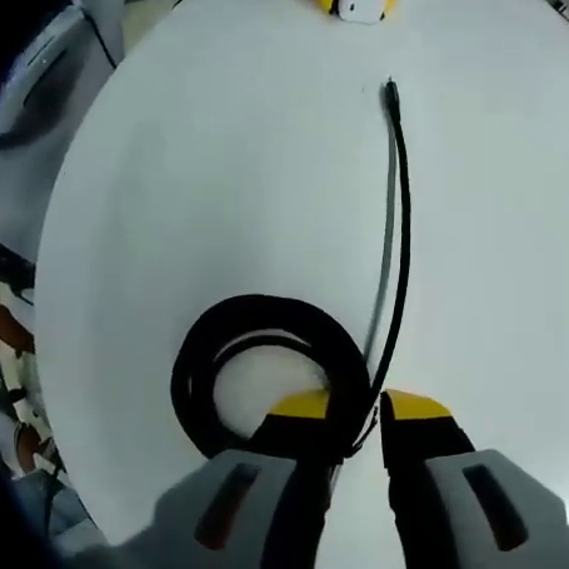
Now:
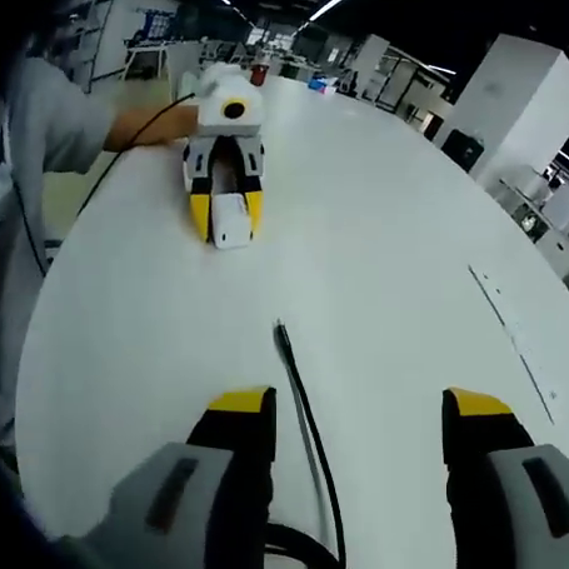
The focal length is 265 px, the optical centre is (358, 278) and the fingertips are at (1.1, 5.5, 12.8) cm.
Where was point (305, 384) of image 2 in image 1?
[407, 145]
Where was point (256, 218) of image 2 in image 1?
[392, 1]
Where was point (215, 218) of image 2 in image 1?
out of view
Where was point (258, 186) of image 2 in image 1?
out of view
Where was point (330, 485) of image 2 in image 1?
[403, 273]
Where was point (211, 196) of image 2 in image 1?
out of view
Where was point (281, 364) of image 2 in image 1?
[384, 119]
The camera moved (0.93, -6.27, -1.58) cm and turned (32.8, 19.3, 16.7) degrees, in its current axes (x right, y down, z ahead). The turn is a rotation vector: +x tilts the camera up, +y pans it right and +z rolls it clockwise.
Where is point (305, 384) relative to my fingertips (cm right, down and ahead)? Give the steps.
Match in image 1: (407, 145)
Lens distortion: too large to triangulate
Depth by eye ≈ 18.4 cm
Right of the camera ≈ -4.0 cm
Down from the camera ≈ 8.0 cm
Offset = (right, down, depth) - fingertips = (-4.0, 8.0, 18.4) - (1.1, 5.5, 12.8) = (-5.1, 2.5, 5.6) cm
Between the fingers? no
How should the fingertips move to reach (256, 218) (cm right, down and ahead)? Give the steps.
Match in image 1: (392, 1)
Lens distortion: too large to triangulate
Depth by eye ≈ 25.8 cm
Right of the camera ≈ -10.7 cm
Down from the camera ≈ -6.3 cm
Offset = (right, down, depth) - fingertips = (-10.7, -6.3, 25.8) - (1.1, 5.5, 12.8) = (-11.8, -11.8, 13.0) cm
Between the fingers? no
